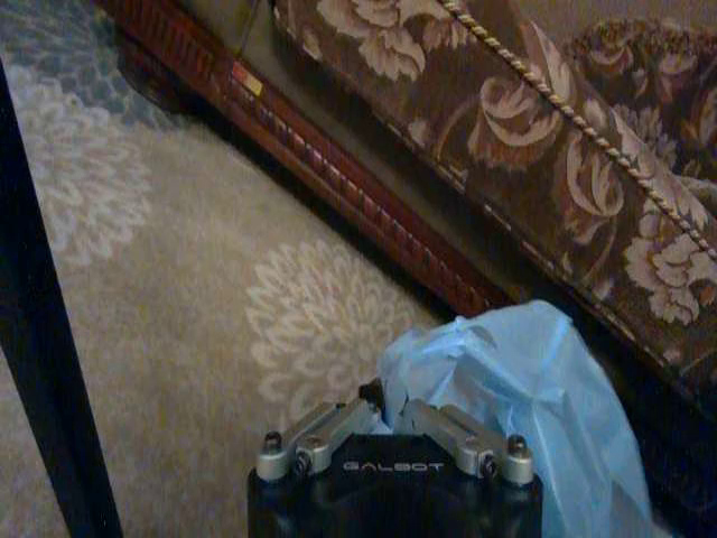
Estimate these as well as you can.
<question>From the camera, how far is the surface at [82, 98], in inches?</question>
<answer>23.9 in</answer>
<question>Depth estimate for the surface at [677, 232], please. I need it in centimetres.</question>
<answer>61.3 cm</answer>
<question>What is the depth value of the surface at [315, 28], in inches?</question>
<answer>21.3 in</answer>
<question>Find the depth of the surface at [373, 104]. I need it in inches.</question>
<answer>22.9 in</answer>
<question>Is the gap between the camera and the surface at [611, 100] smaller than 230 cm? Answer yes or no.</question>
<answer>yes</answer>
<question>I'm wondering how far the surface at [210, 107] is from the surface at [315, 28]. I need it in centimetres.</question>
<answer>39.3 cm</answer>
